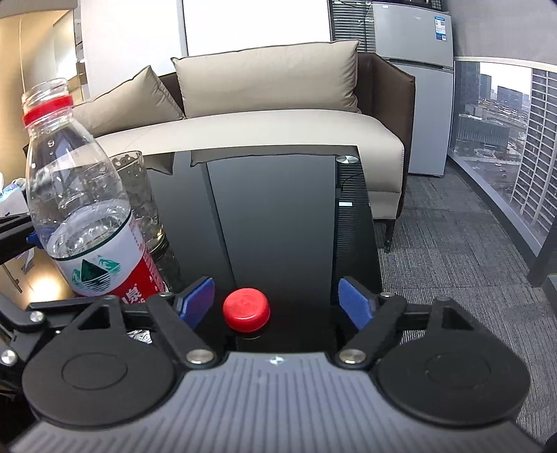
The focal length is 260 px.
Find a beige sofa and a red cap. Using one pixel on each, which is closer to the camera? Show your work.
Beige sofa: at (264, 115), depth ≈ 94.6 cm
Red cap: at (246, 309), depth ≈ 18.5 cm
Comparison: 18.5 < 94.6
Closer: red cap
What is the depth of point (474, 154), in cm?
121.4
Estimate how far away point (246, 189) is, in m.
0.388
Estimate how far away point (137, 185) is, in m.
0.233
